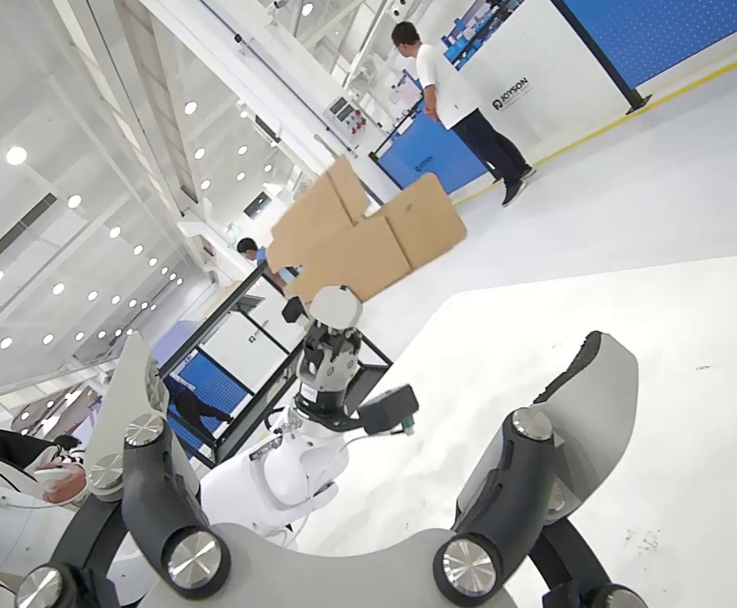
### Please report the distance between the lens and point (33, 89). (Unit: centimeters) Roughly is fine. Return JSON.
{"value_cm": 284}

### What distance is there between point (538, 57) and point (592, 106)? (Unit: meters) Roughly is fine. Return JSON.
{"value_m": 0.55}

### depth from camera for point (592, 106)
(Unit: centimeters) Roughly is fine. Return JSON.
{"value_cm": 282}

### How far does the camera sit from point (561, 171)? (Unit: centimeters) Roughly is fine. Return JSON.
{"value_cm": 283}

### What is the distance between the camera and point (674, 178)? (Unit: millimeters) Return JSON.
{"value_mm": 1729}

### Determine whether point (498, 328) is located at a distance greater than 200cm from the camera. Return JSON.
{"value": false}

